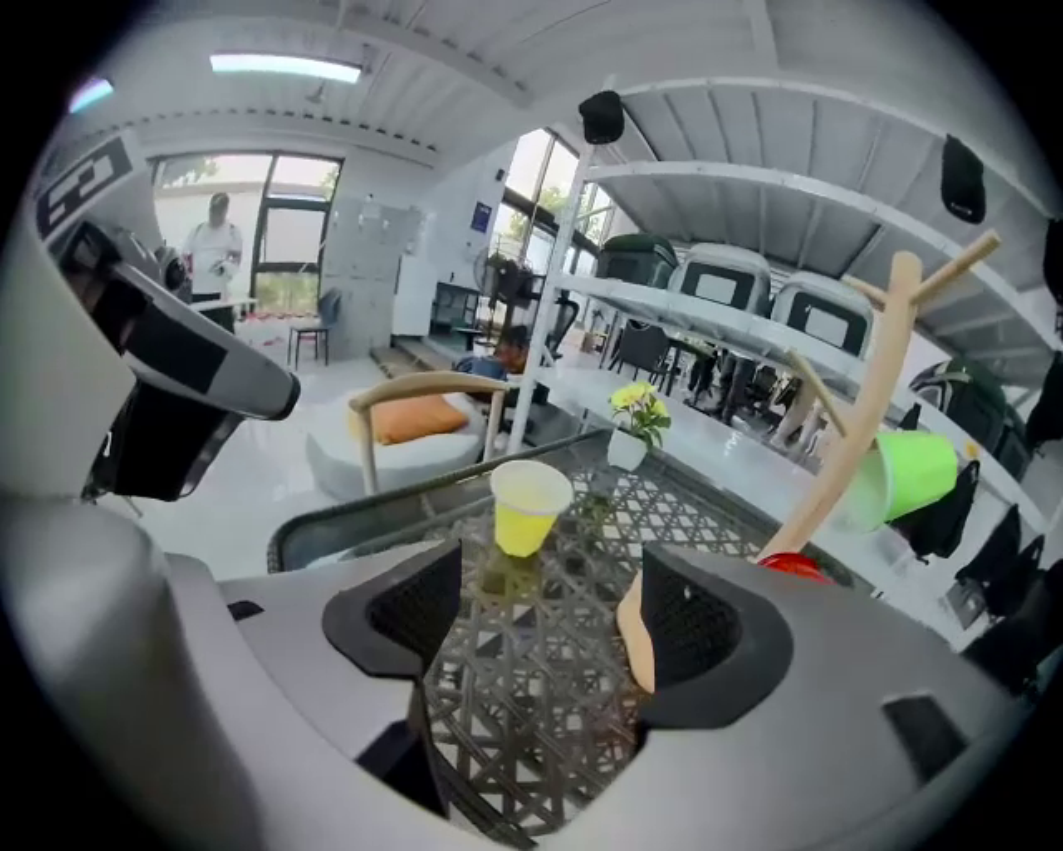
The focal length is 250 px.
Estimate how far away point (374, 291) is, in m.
2.56
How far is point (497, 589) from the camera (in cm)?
20.5
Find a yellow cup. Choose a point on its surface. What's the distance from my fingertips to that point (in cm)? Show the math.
Where the fingertips would meet: at (528, 541), depth: about 10.7 cm
Yellow cup: at (529, 492), depth: about 21.7 cm
Ahead = object depth - fingertip depth = 21.7 - 10.7 = 11.0 cm
Right of the fingertips: about -0.6 cm
Down from the fingertips: about 0.9 cm
Total distance = sqrt(ahead^2 + right^2 + down^2) = sqrt(11.0^2 + (-0.6)^2 + 0.9^2) = 11.1 cm
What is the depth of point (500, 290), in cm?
362.7
